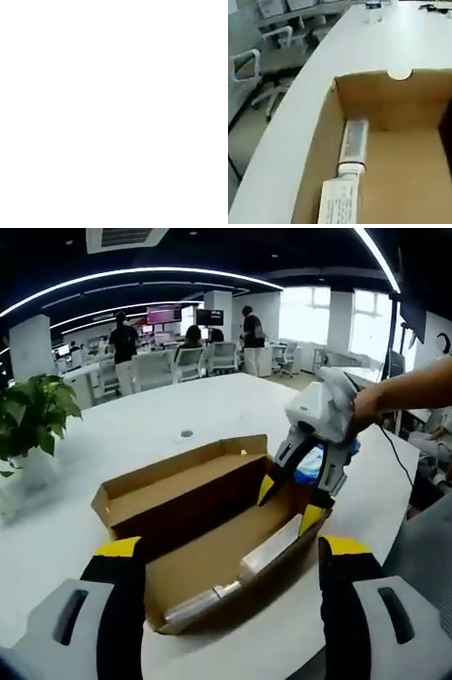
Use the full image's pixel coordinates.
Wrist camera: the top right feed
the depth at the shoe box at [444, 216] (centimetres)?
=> 17.9
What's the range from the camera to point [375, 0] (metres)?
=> 0.801
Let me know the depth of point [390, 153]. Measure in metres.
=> 0.261
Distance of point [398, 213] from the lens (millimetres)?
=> 193
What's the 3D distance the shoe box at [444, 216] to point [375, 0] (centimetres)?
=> 82.3
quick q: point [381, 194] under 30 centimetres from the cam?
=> yes
